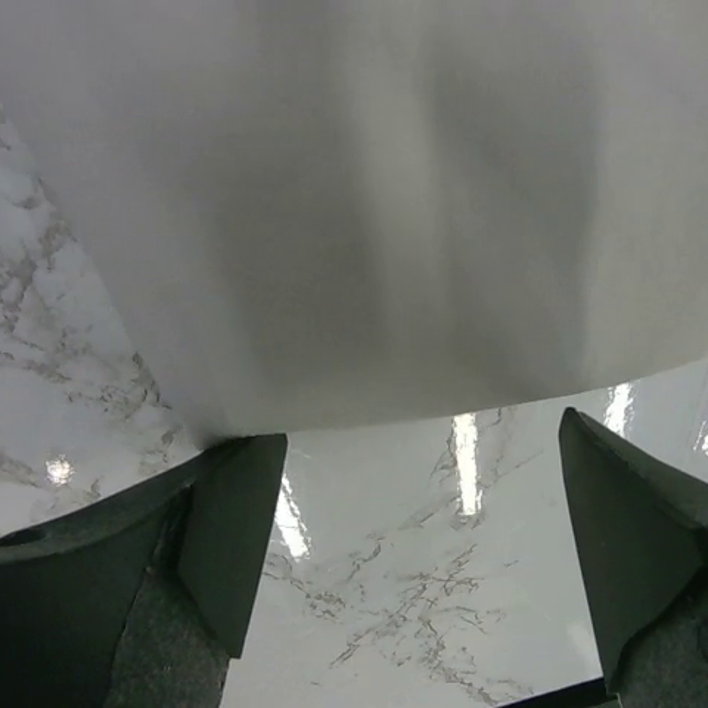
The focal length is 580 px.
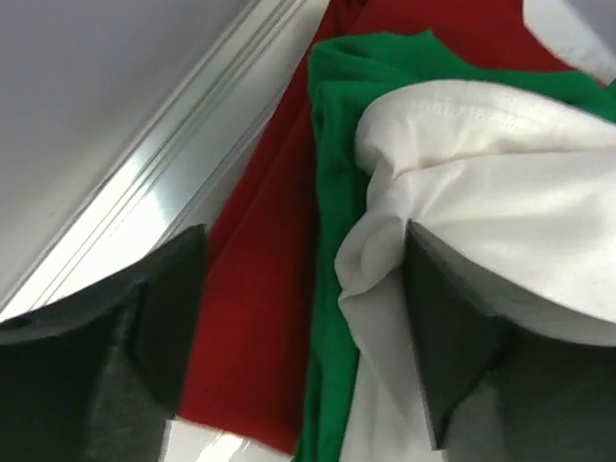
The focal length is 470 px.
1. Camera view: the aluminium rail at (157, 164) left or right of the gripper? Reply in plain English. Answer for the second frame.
The lateral correction needed for the aluminium rail at (157, 164) is to the left.
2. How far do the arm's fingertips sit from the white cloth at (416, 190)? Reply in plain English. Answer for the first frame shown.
The gap from the gripper tips to the white cloth at (416, 190) is around 0.060 metres.
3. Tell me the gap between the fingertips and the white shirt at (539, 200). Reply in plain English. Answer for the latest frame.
The white shirt at (539, 200) is located 0.072 metres from the end effector's fingertips.
